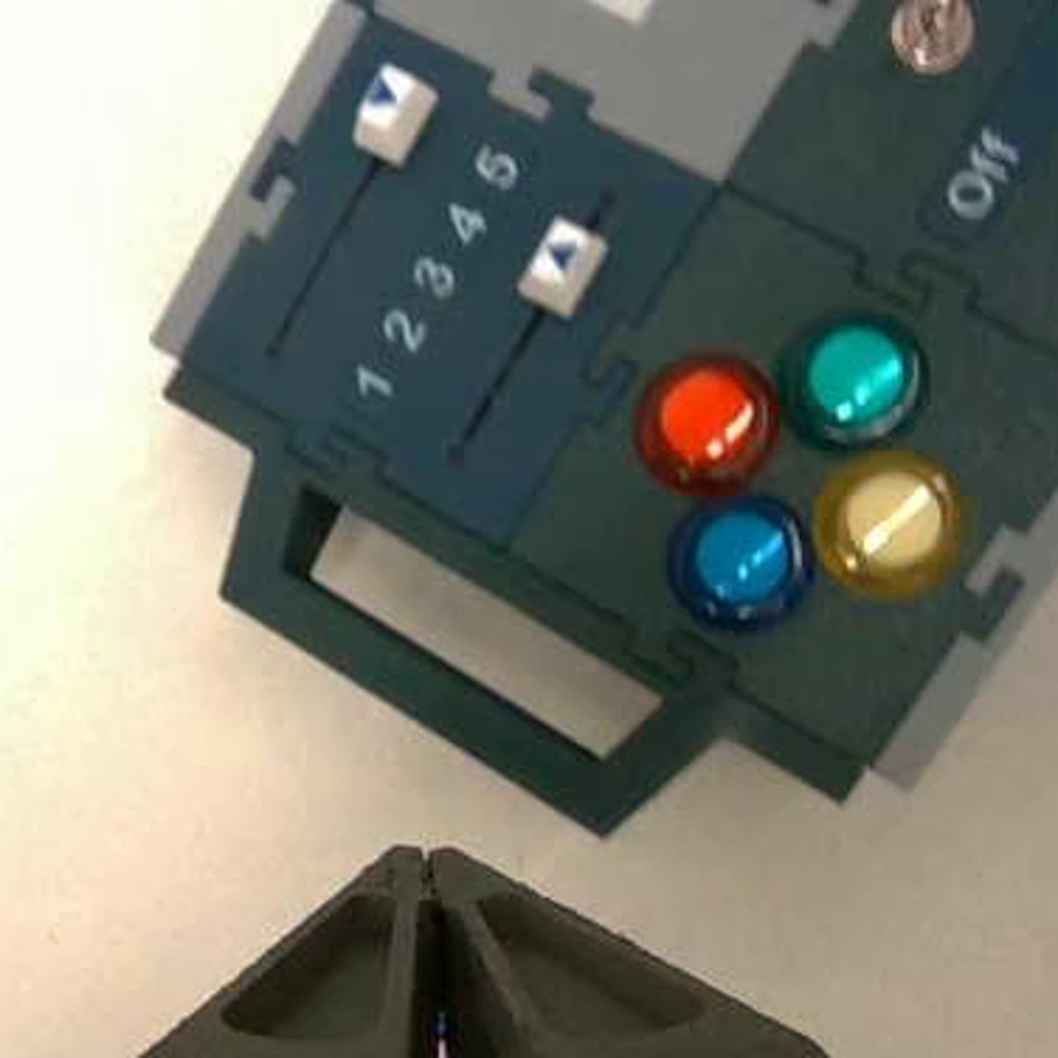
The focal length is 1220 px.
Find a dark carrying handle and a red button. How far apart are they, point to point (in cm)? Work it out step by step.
Dark carrying handle: pixel (595, 786), depth ≈ 29.7 cm
Red button: pixel (704, 423), depth ≈ 27.9 cm
Gap in the image plane ≈ 8.7 cm
Depth gap = 29.7 - 27.9 = 1.8 cm
Straight-line distance = √(gap in the image plane² + depth gap²) = √(8.7² + 1.8²) = 8.9 cm
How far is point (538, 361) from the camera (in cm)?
29.7
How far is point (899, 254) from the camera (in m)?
0.277
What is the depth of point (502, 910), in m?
0.115
